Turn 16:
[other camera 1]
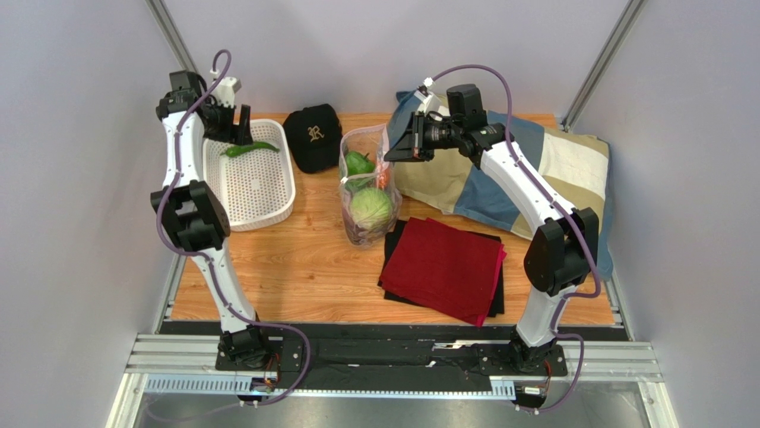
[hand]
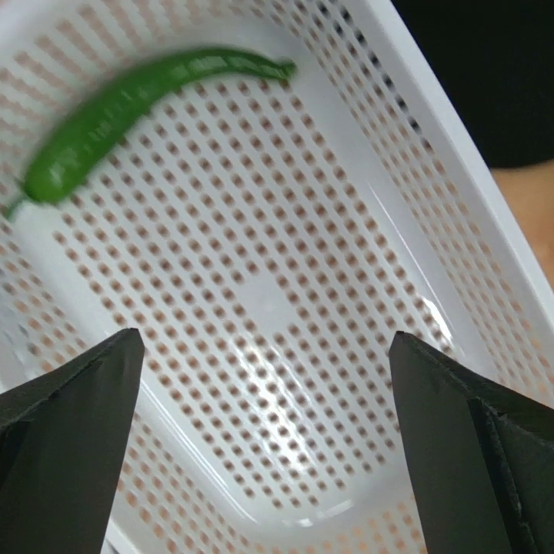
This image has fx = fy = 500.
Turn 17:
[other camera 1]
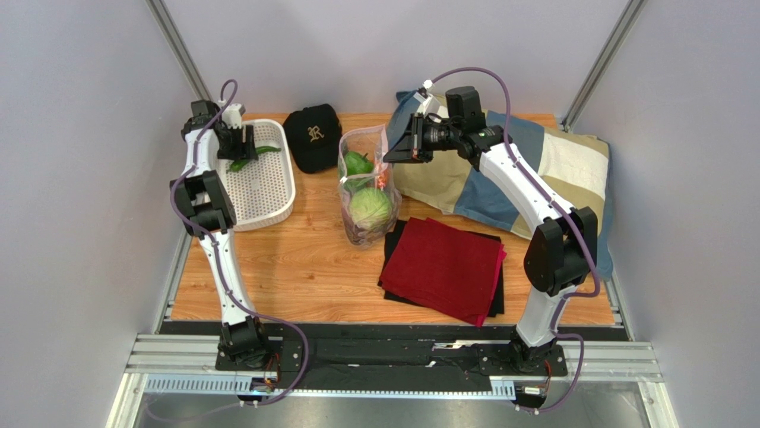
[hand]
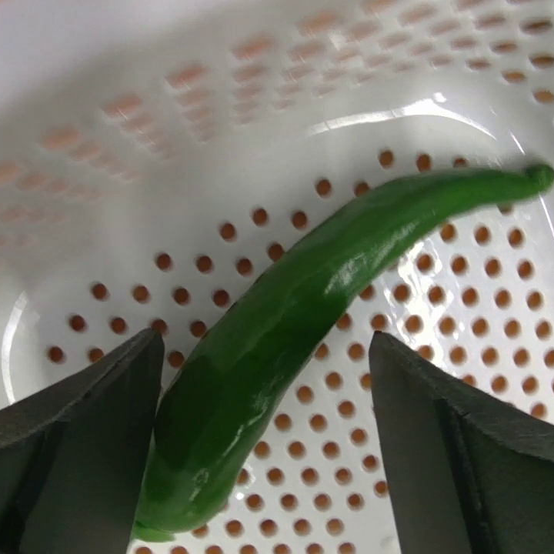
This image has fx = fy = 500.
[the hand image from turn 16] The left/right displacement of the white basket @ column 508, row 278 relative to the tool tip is 4.5 in to the right.
